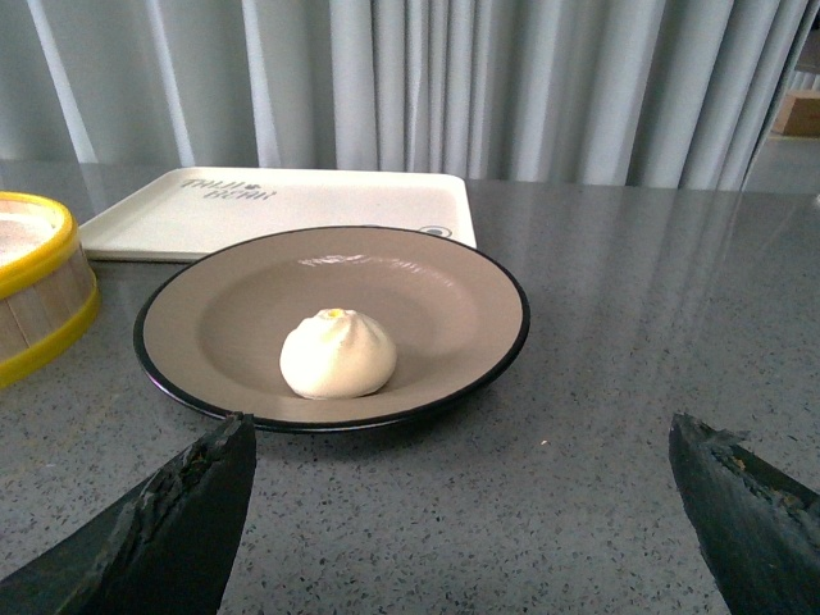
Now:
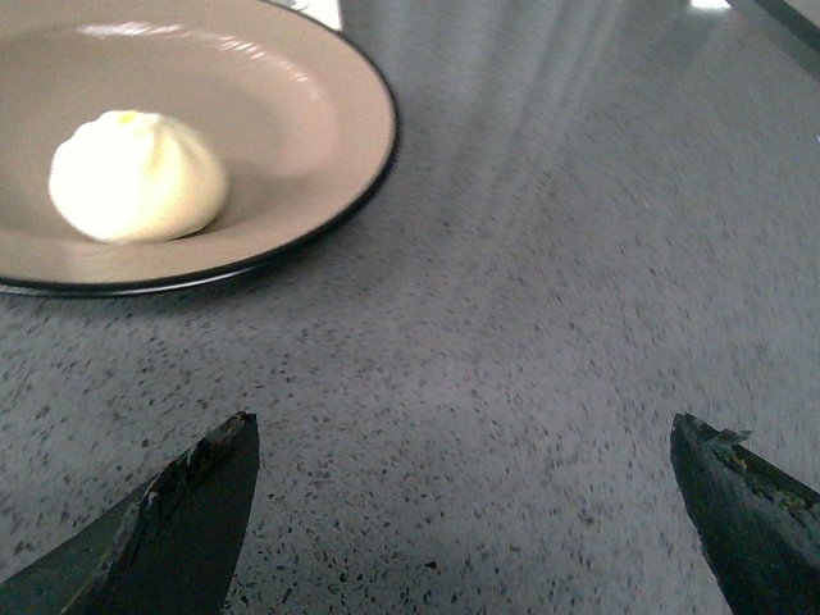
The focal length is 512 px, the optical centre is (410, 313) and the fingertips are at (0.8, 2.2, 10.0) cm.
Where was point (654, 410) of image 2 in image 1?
out of view
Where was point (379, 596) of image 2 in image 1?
out of view
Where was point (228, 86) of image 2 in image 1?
[395, 292]
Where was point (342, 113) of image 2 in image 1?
[481, 305]
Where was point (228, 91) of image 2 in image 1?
[395, 296]
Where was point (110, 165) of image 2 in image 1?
[321, 343]
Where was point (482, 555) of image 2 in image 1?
out of view
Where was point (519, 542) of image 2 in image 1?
out of view
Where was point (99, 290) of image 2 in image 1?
[300, 427]
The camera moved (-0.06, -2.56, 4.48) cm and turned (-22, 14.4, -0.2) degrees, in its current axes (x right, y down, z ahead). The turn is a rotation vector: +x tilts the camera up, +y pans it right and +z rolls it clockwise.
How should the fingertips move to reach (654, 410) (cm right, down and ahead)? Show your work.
In image 1: out of view, so can't triangulate
Depth by eye: about 22.5 cm
Right of the camera = (x - centre x) * depth / focal length = (654 - 410) * 22.5 / 512 = 10.7 cm
Down from the camera = (y - centre y) * depth / focal length = (410 - 313) * 22.5 / 512 = 4.3 cm
From the fingertips = (right, down, depth) - fingertips = (10.7, 4.3, 22.5) - (0.8, 2.2, 10.0) = (9.9, 2.1, 12.5) cm
Between the fingers? no
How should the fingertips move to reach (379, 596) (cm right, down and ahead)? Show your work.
In image 1: out of view, so can't triangulate
Depth by eye: about 15.8 cm
Right of the camera = (x - centre x) * depth / focal length = (379 - 410) * 15.8 / 512 = -1.0 cm
Down from the camera = (y - centre y) * depth / focal length = (596 - 313) * 15.8 / 512 = 8.7 cm
From the fingertips = (right, down, depth) - fingertips = (-1.0, 8.7, 15.8) - (0.8, 2.2, 10.0) = (-1.8, 6.5, 5.8) cm
Between the fingers? no
